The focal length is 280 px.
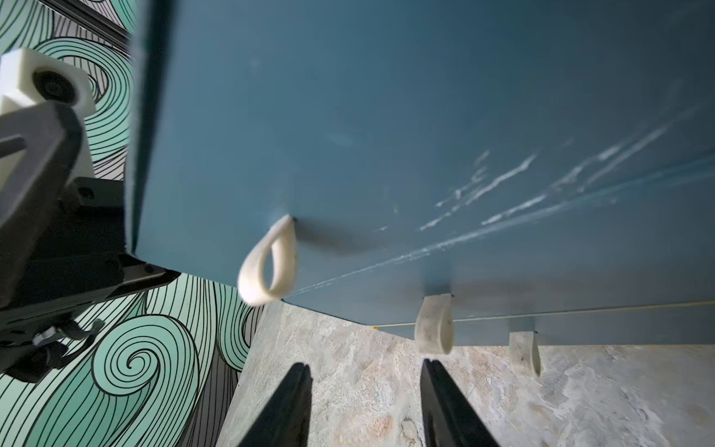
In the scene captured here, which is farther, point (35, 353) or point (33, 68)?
point (35, 353)

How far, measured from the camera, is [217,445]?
1.776 ft

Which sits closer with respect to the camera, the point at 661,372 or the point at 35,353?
the point at 661,372

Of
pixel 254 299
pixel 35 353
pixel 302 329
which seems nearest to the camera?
pixel 254 299

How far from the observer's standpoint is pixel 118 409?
0.523 meters

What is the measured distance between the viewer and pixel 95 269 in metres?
0.167

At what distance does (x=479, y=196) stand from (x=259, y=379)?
1.837ft

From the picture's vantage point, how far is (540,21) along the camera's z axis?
0.033 m

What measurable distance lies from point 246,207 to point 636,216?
0.080m

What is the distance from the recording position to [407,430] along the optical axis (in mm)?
233

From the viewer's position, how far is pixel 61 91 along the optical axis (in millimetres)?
179

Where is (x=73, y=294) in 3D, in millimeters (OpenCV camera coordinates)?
(-154, 36, 151)

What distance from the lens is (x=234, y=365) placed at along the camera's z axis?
64.0 centimetres

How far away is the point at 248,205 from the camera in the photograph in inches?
2.60

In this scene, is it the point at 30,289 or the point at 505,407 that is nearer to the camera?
the point at 30,289

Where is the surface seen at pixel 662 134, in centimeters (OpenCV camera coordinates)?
(4.4, -1.2, 3.9)

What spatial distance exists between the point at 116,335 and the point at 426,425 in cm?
66.8

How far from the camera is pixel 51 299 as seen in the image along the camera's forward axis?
0.140 m

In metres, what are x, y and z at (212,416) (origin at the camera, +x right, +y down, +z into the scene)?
(-0.312, 0.386, 0.601)

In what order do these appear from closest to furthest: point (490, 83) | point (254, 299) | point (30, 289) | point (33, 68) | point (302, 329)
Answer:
point (490, 83), point (254, 299), point (30, 289), point (33, 68), point (302, 329)

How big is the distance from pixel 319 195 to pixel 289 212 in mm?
11

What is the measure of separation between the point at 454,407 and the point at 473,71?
6.9 centimetres

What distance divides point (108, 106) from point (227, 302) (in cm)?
46.1
